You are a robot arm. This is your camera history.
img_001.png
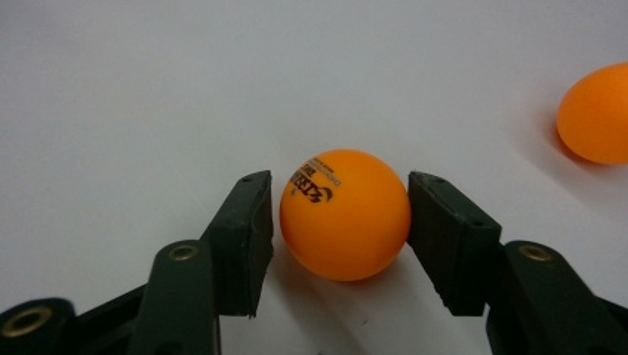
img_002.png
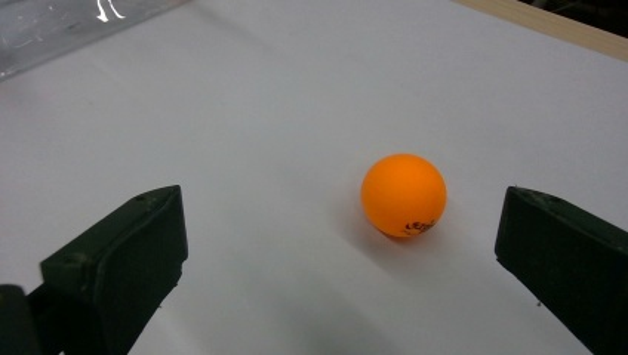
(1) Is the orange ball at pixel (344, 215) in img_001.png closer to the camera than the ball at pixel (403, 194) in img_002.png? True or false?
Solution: True.
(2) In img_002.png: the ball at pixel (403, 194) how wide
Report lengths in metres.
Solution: 0.038
